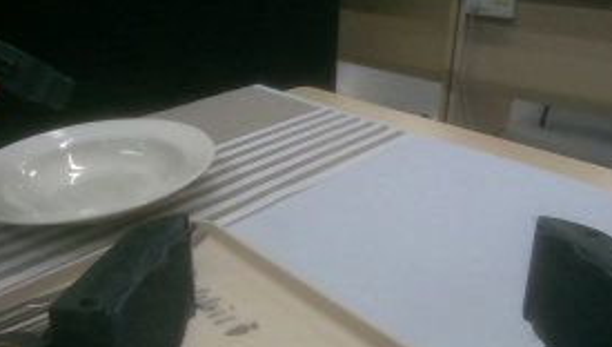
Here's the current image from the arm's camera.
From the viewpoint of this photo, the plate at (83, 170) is 18.8 in away.
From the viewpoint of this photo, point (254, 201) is 17.1 in away.
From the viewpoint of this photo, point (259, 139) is 22.3 in away.
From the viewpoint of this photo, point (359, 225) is 15.4 in away.
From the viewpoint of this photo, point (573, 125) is 91.4 in away.
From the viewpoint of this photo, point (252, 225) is 15.6 in away.
